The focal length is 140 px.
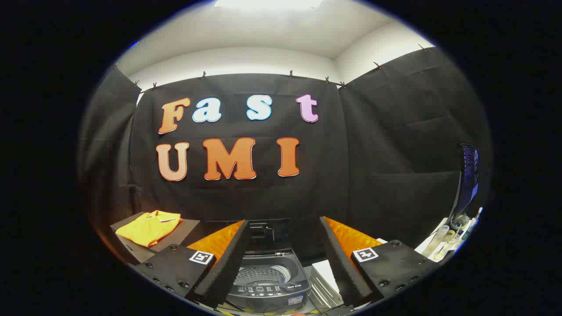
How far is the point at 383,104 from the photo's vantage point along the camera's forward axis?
0.885 meters

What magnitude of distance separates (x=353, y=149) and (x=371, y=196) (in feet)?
1.657

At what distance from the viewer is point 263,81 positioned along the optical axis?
3.552ft

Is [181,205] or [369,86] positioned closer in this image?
[181,205]

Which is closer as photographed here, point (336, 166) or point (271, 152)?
point (271, 152)

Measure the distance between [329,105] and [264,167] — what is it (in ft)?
3.003

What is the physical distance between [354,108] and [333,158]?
2.006 ft

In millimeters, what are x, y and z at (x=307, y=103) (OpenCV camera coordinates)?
(202, -585, 1160)

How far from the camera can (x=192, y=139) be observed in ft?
2.866

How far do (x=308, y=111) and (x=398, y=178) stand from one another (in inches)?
38.71

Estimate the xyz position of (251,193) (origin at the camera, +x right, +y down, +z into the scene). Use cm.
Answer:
(-24.0, 27.3, 96.6)

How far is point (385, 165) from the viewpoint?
90.1 cm

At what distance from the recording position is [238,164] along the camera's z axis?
957 millimetres

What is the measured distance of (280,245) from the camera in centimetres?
56.1

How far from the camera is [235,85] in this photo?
1.007 m

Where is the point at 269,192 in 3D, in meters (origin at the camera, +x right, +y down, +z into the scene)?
(-0.111, 0.272, 1.005)

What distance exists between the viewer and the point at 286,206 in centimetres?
103.0

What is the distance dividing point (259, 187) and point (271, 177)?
12.1 centimetres

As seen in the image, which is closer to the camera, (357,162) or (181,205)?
(181,205)

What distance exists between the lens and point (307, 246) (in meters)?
1.050

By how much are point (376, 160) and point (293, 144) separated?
0.698m
